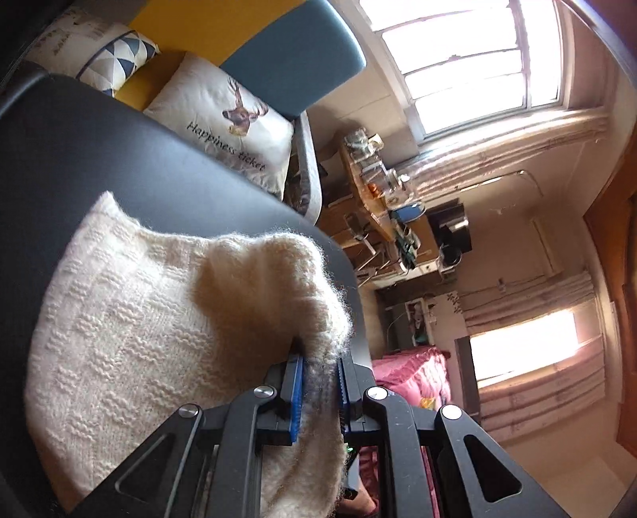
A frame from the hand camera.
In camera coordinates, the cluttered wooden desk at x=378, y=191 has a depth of 127 centimeters.
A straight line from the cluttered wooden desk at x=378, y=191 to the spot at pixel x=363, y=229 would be 24 centimeters long.
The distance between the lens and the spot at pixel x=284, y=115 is 76 centimeters.
